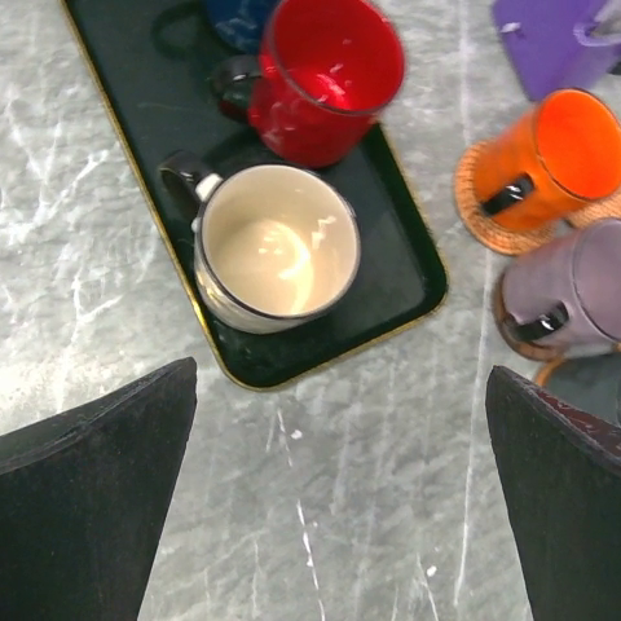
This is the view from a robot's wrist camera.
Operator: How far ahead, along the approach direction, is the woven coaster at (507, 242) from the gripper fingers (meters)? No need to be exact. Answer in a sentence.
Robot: Counting only the direction the gripper points, the woven coaster at (507, 242) is ahead of the jaw tips by 0.24 meters.
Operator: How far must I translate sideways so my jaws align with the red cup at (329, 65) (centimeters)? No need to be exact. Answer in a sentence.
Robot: Measured sideways from the fingers, the position of the red cup at (329, 65) is 2 centimeters left.
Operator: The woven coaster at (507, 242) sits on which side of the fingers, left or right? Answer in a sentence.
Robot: Measured against the claw, the woven coaster at (507, 242) lies right.
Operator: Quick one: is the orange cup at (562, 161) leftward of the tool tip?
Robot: no
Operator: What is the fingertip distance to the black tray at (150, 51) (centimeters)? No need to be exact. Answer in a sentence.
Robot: The gap between the jaw tips and the black tray at (150, 51) is about 32 centimeters.
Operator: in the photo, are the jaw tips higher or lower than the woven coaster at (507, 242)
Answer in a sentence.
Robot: In the photo, the jaw tips appear lower than the woven coaster at (507, 242).
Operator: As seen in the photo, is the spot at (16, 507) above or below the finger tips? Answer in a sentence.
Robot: In the photo, the spot at (16, 507) is below the finger tips.
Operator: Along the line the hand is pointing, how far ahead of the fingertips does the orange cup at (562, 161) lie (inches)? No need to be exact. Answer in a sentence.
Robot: In the gripper's forward direction, the gap from the tips to the orange cup at (562, 161) measures 11 inches.
